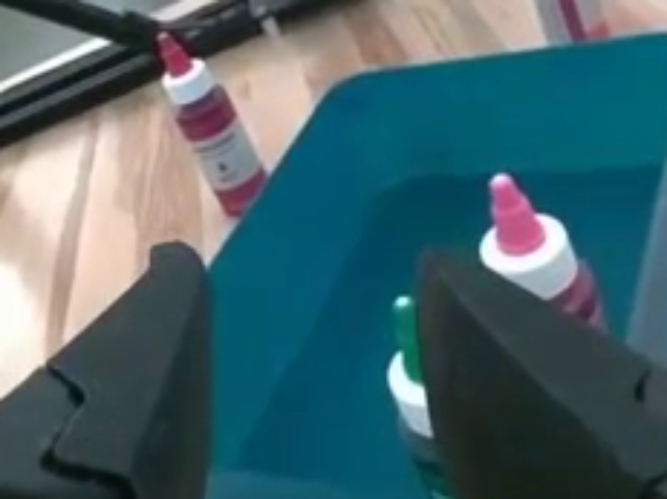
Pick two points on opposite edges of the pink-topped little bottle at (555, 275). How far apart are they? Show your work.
True size ≈ 5.1 cm
Edges: (490, 215), (602, 319)
Size in pixels = √((602 − 490)² + (319 − 215)²) = 153 px
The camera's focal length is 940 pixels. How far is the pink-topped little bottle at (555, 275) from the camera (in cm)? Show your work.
Depth = focal length × true size / size in pixels = 940 × 5.1 / 153 = 31.3 cm
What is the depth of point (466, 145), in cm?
50.0
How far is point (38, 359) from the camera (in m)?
0.539
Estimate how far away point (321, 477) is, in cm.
37.9
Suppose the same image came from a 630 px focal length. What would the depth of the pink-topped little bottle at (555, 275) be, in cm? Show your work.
Depth = focal length × true size / size in pixels = 630 × 5.1 / 153 = 21.0 cm
